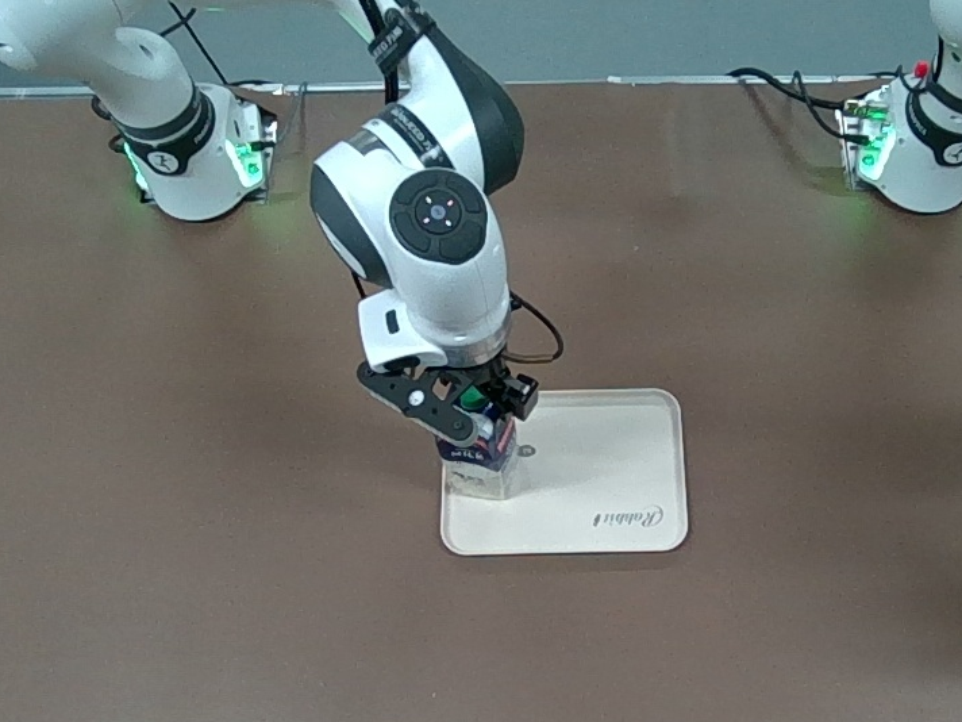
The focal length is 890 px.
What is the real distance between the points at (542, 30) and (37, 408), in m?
1.837
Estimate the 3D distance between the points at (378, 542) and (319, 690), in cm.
19.0
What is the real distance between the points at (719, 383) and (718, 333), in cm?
7.5
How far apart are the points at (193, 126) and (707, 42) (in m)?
1.697
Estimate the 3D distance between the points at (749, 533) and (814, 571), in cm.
8.9
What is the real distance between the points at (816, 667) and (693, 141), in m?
0.772
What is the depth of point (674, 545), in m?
1.095
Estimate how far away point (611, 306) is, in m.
1.224
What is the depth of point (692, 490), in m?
1.118
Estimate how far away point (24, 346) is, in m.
1.218
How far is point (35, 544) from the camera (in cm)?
111.8
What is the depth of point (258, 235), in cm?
127.7
